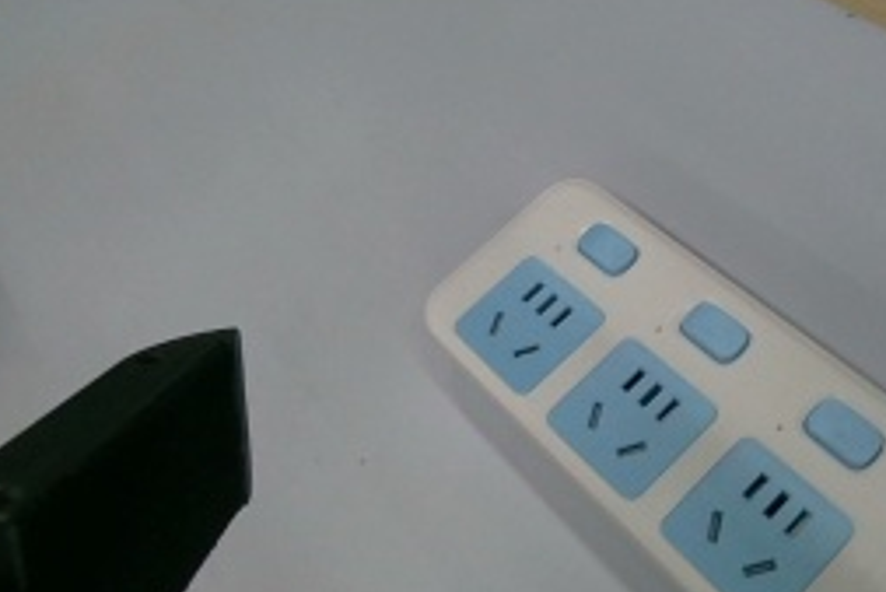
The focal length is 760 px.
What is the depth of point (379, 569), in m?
0.23
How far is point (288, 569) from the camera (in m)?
0.23
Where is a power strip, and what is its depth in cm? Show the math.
Position in the image: (716, 457)
Opposite edges: (638, 546), (829, 350)
Size in pixels = √((829 - 638)² + (546 - 350)²) = 274 px
Real size ≈ 7.1 cm
Distance from the camera = focal length × real size / size in pixels = 760 × 7.1 / 274 = 19.7 cm
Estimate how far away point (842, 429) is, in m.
0.19
